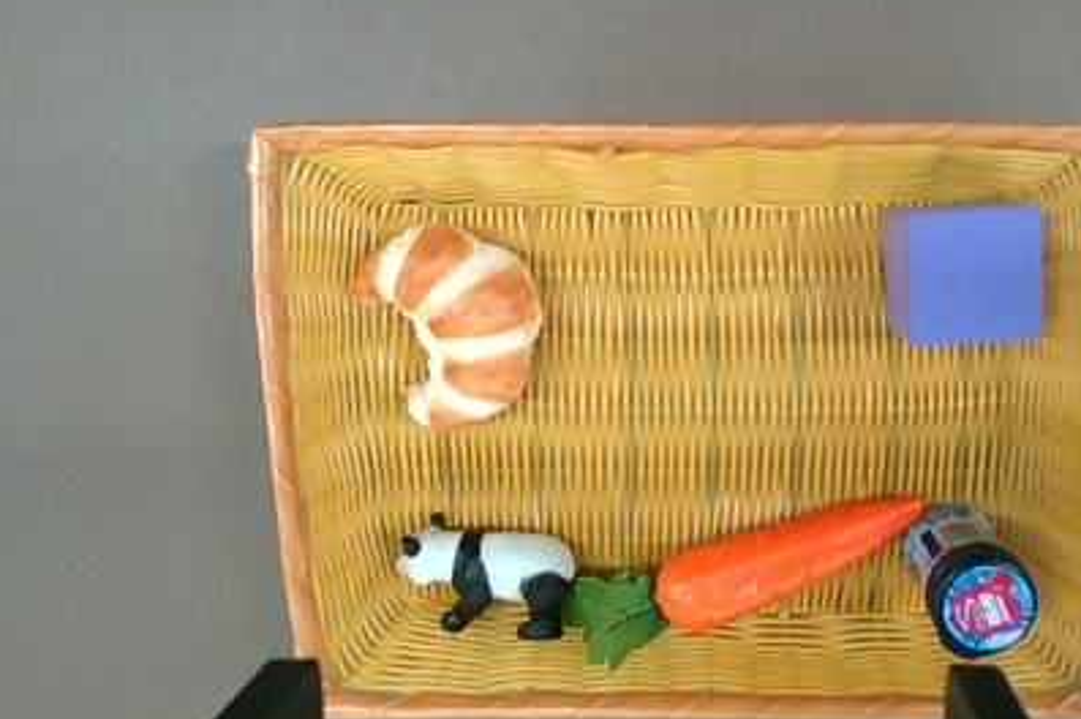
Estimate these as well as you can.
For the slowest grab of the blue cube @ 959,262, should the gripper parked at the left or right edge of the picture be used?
left

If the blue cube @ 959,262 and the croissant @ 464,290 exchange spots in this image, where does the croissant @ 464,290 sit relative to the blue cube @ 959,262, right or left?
right

